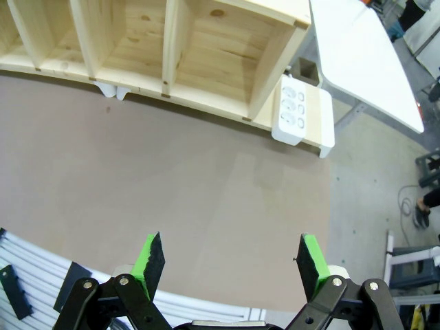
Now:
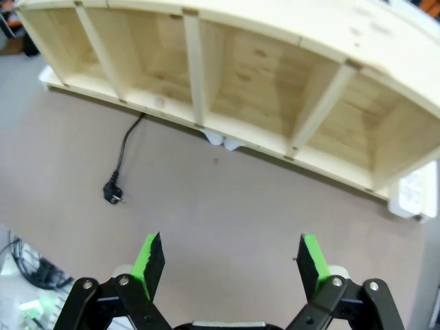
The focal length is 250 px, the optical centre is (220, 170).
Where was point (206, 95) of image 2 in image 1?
[93, 49]
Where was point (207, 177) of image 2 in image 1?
[101, 122]
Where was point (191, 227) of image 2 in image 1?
[86, 163]
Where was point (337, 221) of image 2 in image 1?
[222, 152]
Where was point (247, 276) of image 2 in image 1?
[134, 203]
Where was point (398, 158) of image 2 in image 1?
[263, 79]
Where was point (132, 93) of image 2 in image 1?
[45, 62]
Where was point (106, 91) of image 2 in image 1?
[26, 63]
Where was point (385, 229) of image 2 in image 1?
[277, 161]
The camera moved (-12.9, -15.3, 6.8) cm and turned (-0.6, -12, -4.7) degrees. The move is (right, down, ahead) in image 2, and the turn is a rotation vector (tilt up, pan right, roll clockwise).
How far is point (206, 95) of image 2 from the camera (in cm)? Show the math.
In image 1: (93, 49)
Lens distortion: too large to triangulate
Estimated depth ≈ 42.2 cm
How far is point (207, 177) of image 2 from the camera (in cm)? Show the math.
In image 1: (101, 122)
Lens distortion: too large to triangulate
Estimated depth ≈ 52.2 cm
